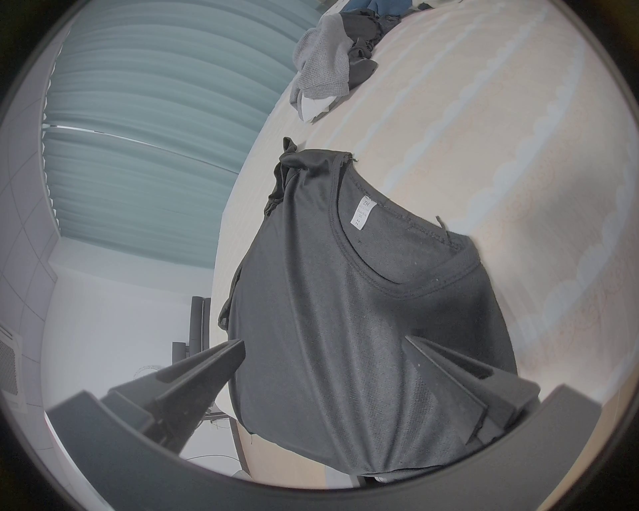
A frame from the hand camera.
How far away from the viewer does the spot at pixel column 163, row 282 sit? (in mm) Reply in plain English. The depth of the spot at pixel column 163, row 282 is 1836 millimeters.
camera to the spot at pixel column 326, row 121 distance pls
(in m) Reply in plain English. The z-distance from the camera to the spot at pixel column 326, row 121 is 0.260 meters.
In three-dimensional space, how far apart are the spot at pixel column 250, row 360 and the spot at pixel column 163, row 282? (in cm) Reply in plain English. The distance separating the spot at pixel column 250, row 360 and the spot at pixel column 163, row 282 is roughly 250.4 centimeters.
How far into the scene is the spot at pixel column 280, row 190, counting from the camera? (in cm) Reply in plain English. Seen from the camera, the spot at pixel column 280, row 190 lies at a depth of 30.8 centimeters.
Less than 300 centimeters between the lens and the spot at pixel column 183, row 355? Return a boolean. True
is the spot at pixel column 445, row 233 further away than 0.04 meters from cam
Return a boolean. True
